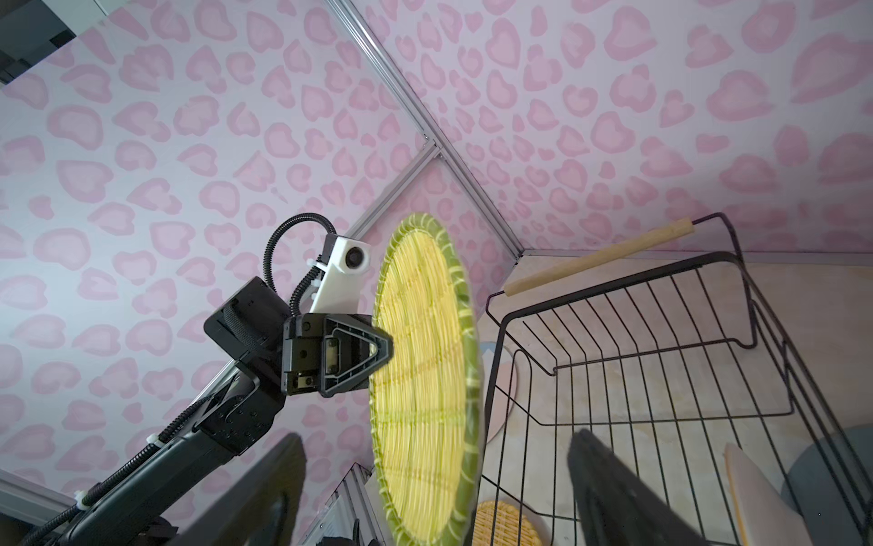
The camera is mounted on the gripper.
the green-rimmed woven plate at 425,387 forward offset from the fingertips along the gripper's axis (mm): 87
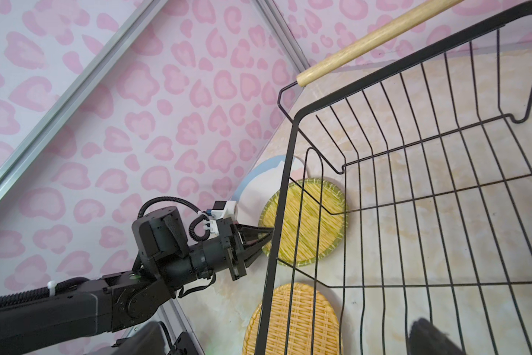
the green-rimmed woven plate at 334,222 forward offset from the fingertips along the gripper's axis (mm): 309
